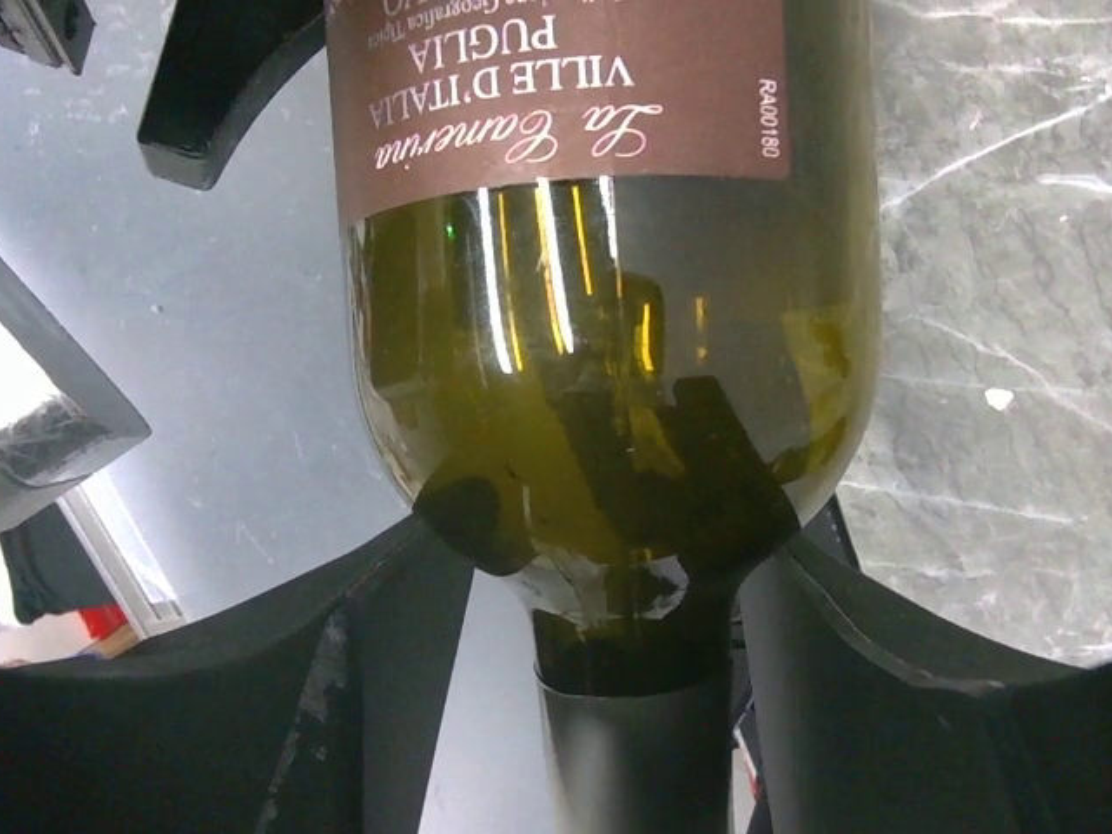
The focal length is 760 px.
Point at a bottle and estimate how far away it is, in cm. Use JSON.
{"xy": [602, 152], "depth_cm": 8.1}
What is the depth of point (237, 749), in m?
0.063
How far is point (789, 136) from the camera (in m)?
0.088
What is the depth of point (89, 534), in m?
0.581
